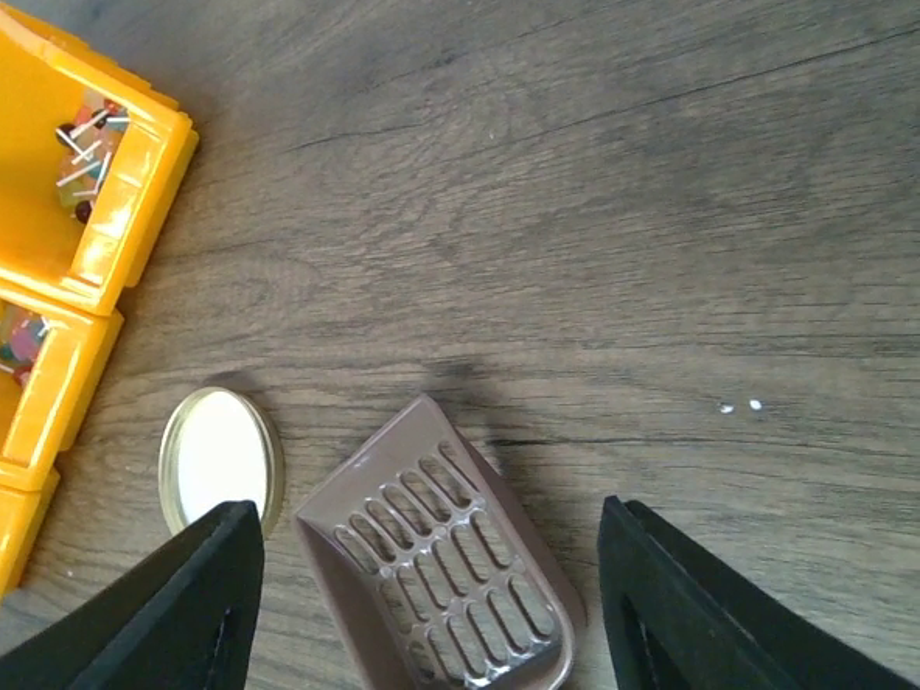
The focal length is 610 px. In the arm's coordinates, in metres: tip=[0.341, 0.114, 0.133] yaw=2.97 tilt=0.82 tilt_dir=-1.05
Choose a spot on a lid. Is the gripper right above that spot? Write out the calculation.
Lid: at (221, 449)
Where the gripper would land: (641, 477)
Error right in the picture ≈ -0.206 m
Error up in the picture ≈ 0.001 m
Picture right, in the arm's axes = (cos(yaw), sin(yaw)) = (cos(2.97), sin(2.97)) = (-0.985, 0.171)
Picture up, in the arm's axes = (-sin(yaw), cos(yaw)) = (-0.171, -0.985)
Move = error right · picture right + error up · picture up = -0.206 · (-0.985, 0.171) + 0.001 · (-0.171, -0.985) = (0.203, -0.036) m
Target = tip + move = (0.341, 0.114) + (0.203, -0.036) = (0.544, 0.078) m
Distance to move = √(0.203² + (-0.036)²) = 0.206 m
Lined up (within 0.02 m)? 0.206 ≥ 0.02, so no
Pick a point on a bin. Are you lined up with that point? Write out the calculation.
Bin: at (20, 75)
Where the gripper would land: (641, 477)
Error right in the picture ≈ -0.362 m
Error up in the picture ≈ 0.235 m
Picture right, in the arm's axes = (cos(yaw), sin(yaw)) = (cos(2.97), sin(2.97)) = (-0.985, 0.171)
Picture up, in the arm's axes = (-sin(yaw), cos(yaw)) = (-0.171, -0.985)
Move = error right · picture right + error up · picture up = -0.362 · (-0.985, 0.171) + 0.235 · (-0.171, -0.985) = (0.316, -0.293) m
Target = tip + move = (0.341, 0.114) + (0.316, -0.293) = (0.657, -0.179) m
Distance to move = √(0.316² + (-0.293)²) = 0.431 m
Lined up (within 0.02 m)? 0.431 ≥ 0.02, so no
